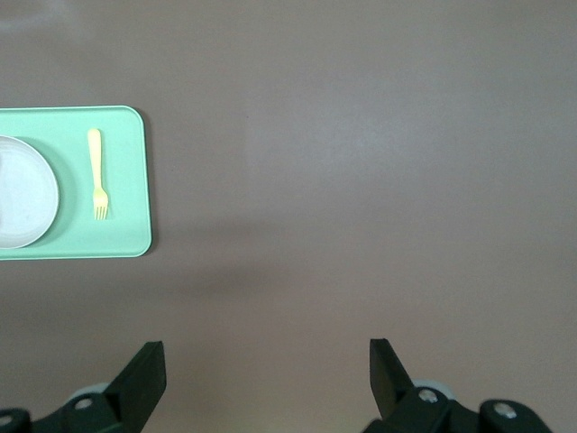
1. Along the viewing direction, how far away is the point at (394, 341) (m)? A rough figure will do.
Its depth is about 0.65m.
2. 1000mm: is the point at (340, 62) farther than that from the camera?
No
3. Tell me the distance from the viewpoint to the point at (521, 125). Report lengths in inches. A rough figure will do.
Roughly 24in.
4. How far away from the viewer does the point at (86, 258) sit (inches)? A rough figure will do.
Maybe 25in.
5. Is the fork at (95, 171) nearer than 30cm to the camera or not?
No
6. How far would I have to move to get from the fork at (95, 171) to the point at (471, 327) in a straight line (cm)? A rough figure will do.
Around 74cm.
